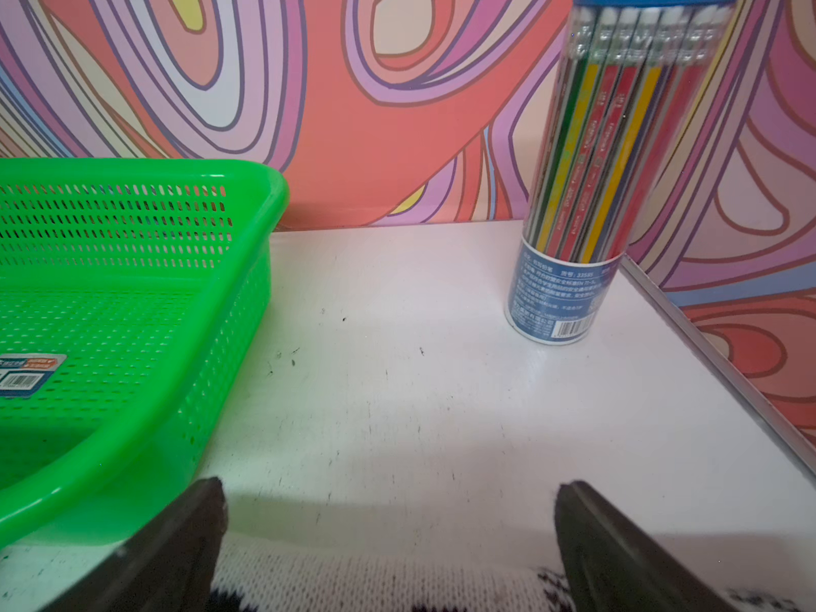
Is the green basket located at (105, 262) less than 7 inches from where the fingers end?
no
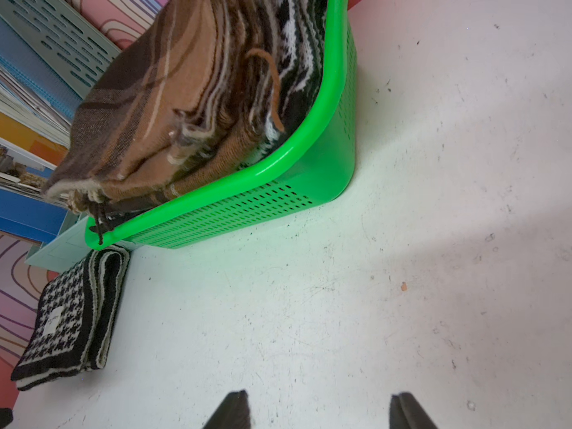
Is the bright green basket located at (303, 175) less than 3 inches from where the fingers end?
no
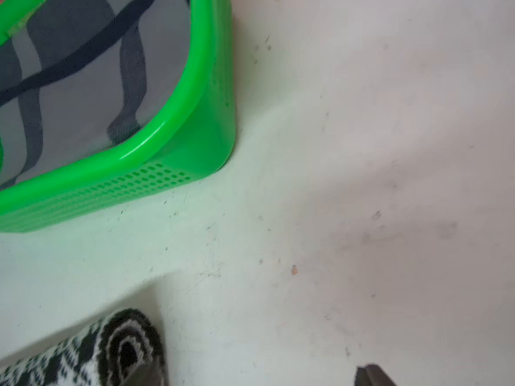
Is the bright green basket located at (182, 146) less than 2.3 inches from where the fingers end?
no
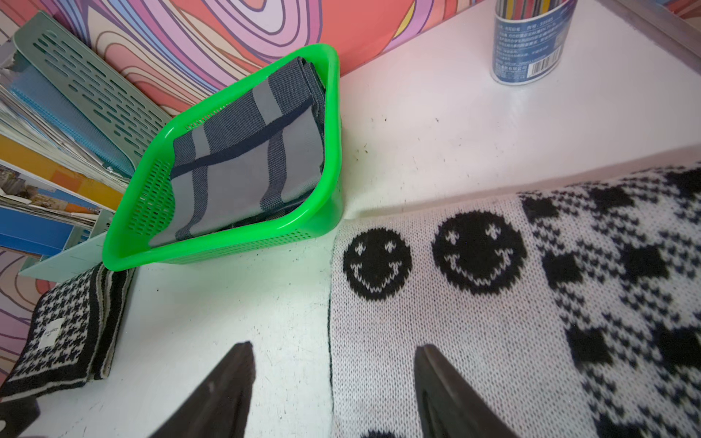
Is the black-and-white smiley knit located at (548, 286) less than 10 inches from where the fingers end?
yes
